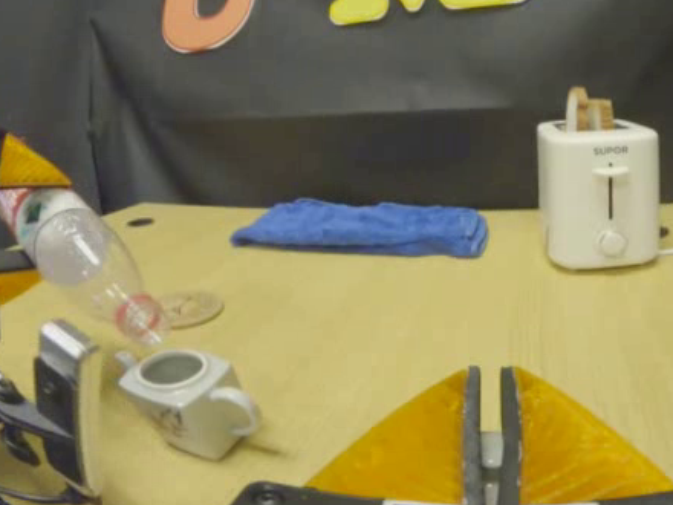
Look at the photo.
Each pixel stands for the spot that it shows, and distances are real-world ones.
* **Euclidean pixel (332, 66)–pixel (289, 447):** 70 cm
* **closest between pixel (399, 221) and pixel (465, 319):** pixel (465, 319)
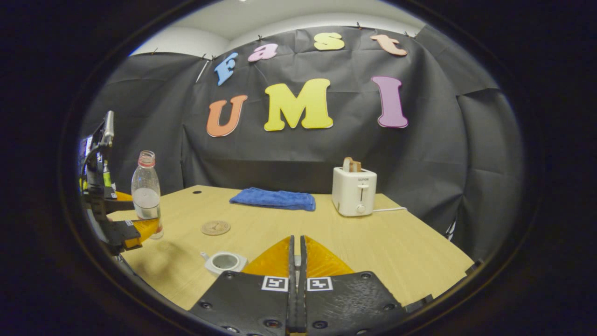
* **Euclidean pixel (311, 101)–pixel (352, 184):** 50 cm
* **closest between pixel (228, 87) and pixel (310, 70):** pixel (310, 70)
